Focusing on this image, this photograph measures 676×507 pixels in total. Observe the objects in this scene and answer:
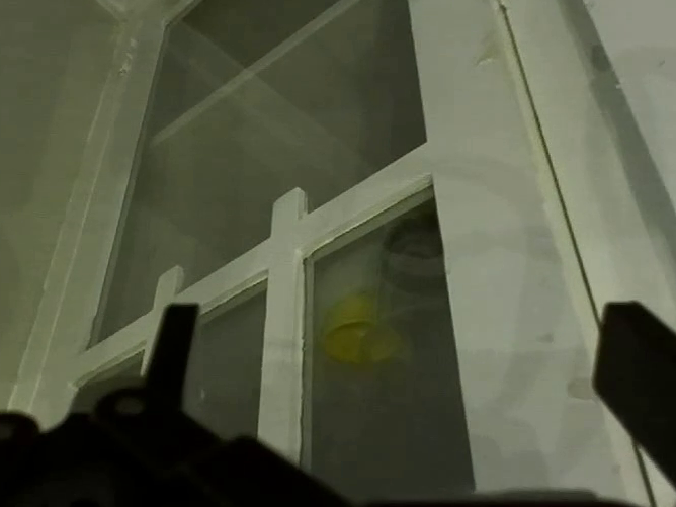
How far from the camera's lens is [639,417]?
151 mm

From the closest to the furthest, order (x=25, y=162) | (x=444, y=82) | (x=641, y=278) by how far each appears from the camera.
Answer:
(x=641, y=278)
(x=444, y=82)
(x=25, y=162)

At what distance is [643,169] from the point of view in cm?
34.2

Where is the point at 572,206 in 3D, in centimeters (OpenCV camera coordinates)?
(10.9, -2.2, 36.0)

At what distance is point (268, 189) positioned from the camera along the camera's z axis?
61.4 centimetres

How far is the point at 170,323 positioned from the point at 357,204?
1.110ft

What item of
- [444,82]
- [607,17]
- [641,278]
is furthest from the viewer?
[444,82]

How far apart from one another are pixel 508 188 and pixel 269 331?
169 millimetres

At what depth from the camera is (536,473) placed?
11.99 inches

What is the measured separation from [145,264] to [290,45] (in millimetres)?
256

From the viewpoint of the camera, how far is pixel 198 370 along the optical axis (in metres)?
0.532

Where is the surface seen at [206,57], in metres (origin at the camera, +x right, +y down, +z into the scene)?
(-0.151, -0.227, 0.840)

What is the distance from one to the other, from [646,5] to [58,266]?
60.1 cm

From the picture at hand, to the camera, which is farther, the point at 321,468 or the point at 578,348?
the point at 321,468

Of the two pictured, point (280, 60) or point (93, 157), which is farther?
point (93, 157)

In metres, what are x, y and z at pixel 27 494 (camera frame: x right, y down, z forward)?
(-0.042, 0.032, 0.097)

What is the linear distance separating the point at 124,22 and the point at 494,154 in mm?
804

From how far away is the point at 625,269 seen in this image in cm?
32.6

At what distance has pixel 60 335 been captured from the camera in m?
0.687

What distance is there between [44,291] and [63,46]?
1.227ft

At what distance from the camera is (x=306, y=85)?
2.186ft

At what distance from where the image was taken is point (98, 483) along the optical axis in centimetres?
11.1

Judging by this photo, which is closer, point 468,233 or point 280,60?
point 468,233
